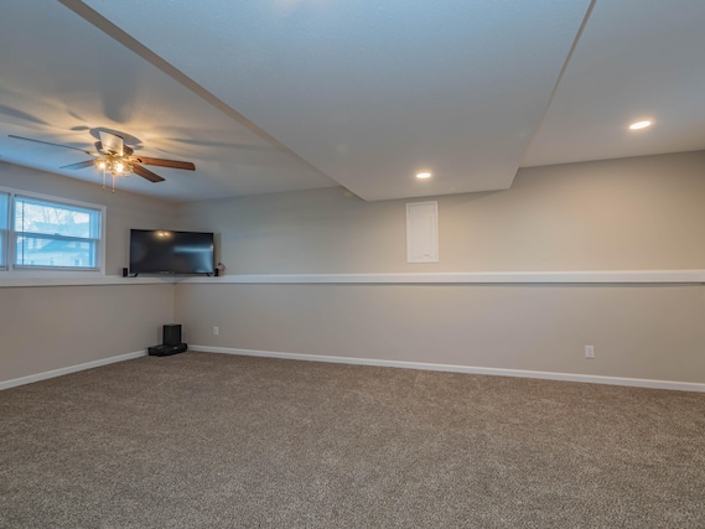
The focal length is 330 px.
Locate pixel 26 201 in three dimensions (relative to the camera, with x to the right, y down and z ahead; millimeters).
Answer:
(-3734, -725, 3939)

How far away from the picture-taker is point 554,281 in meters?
3.60

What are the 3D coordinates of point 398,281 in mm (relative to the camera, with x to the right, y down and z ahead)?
(591, 222, 4248)

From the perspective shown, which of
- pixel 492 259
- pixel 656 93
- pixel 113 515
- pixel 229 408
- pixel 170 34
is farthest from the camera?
pixel 492 259

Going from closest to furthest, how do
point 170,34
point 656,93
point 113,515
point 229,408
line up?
point 170,34 < point 113,515 < point 656,93 < point 229,408

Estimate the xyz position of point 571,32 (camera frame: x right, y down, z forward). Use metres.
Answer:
(0.90, -0.95, 1.34)

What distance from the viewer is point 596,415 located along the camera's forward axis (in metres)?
2.70

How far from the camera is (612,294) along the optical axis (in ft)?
11.2

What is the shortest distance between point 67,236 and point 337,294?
3.49 meters

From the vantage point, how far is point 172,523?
64.2 inches

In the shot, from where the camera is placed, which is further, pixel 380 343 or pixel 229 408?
pixel 380 343

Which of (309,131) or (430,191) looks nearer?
(309,131)

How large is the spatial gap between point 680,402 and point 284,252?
182 inches

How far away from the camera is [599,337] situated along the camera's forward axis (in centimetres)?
347

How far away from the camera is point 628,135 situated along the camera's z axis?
2861 mm

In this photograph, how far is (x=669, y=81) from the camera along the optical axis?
206 cm

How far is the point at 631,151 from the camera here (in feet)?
10.6

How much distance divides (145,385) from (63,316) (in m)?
1.54

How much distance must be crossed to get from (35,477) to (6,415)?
4.52ft

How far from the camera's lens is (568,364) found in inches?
140

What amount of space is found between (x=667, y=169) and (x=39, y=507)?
549cm

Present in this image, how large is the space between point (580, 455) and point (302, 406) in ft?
6.93

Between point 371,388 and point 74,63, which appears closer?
point 74,63
